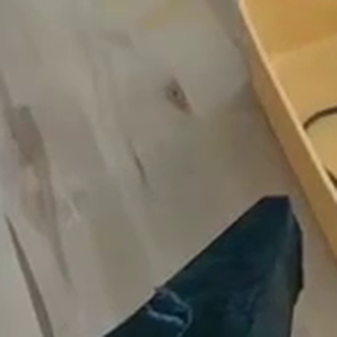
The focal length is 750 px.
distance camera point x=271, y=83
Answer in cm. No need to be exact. 28
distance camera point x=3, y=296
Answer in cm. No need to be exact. 30
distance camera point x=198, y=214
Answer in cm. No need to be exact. 31
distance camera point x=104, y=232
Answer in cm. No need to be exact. 31
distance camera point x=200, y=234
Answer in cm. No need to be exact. 31
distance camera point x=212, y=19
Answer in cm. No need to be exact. 37
